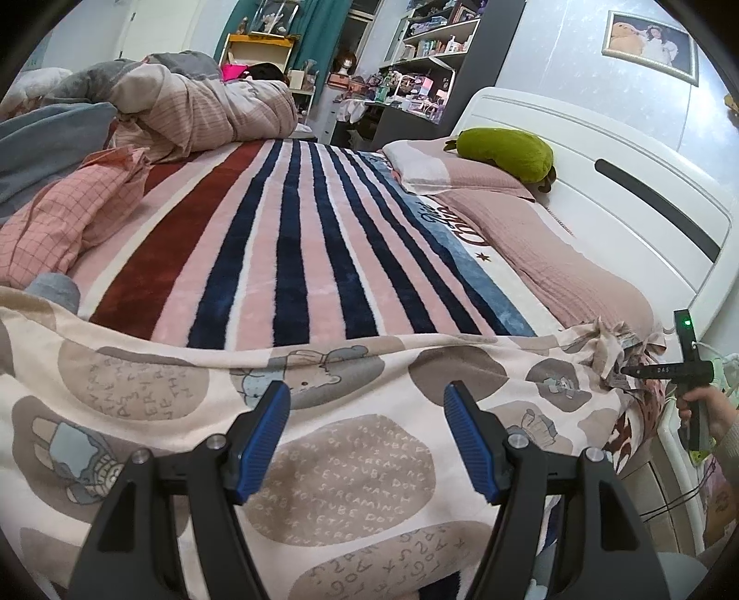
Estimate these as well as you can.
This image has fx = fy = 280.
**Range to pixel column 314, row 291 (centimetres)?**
29.1

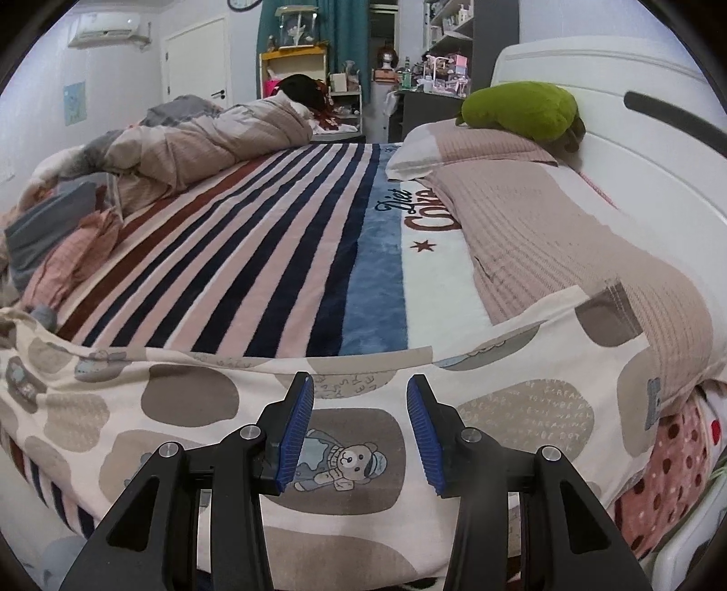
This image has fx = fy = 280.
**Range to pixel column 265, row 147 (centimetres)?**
91.0

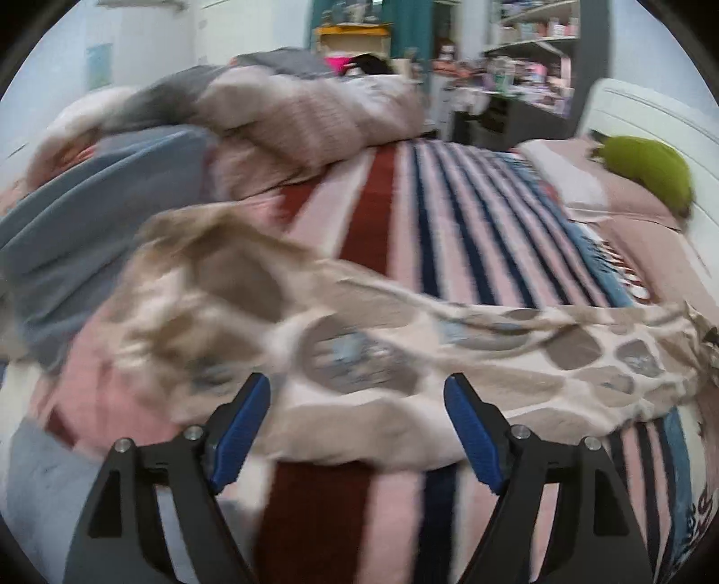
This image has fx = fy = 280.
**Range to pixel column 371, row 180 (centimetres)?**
55.3

